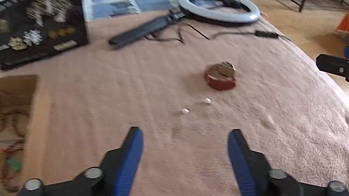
For a two-finger grasp, how wide is the red-strapped watch at (x=221, y=77)?
59 mm
How far does the camera sit from the red-strapped watch at (x=221, y=77)?
380 mm
How far away from the viewer does the cardboard box at (x=40, y=110) sit?
247 mm
Kindly provide the distance between the cardboard box at (x=40, y=110) and the red-strapped watch at (x=221, y=77).
305 mm
